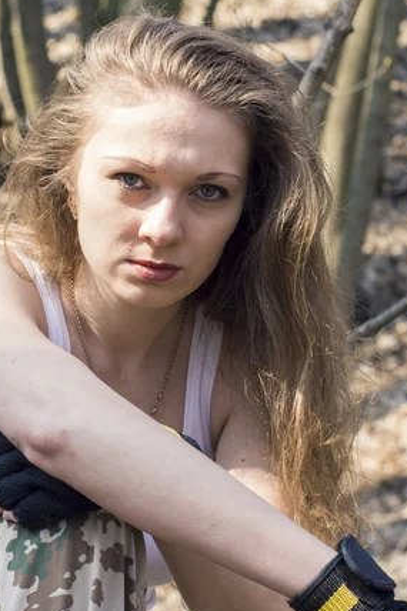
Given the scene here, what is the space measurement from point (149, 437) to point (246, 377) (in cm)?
50

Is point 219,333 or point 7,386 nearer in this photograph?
point 7,386

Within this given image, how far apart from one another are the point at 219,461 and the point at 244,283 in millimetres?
399

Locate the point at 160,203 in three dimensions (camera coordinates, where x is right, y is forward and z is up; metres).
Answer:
(-0.08, 2.22, 0.20)

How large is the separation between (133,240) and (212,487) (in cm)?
53

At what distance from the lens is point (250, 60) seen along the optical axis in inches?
94.2

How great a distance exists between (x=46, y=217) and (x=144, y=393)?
45 centimetres

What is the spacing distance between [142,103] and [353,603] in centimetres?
105

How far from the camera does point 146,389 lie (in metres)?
2.57

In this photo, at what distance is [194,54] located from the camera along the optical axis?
7.61 ft

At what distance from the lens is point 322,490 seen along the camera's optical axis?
8.05 ft

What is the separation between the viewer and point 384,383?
6150 mm

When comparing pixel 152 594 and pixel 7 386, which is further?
pixel 152 594

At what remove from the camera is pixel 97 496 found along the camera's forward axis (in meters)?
1.99

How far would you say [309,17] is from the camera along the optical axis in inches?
327

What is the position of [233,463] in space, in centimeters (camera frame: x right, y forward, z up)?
(6, 241, -34)

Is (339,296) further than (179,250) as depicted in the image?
Yes

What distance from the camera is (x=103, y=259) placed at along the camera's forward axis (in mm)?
2297

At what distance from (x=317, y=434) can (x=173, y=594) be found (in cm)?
263

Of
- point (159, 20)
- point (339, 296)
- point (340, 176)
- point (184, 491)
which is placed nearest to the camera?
point (184, 491)

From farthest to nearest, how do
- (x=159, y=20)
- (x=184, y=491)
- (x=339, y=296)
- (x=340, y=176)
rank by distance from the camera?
(x=340, y=176)
(x=339, y=296)
(x=159, y=20)
(x=184, y=491)

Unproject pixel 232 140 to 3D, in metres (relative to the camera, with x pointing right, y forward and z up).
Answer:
(0.06, 2.32, 0.34)

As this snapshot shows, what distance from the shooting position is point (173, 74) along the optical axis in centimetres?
228
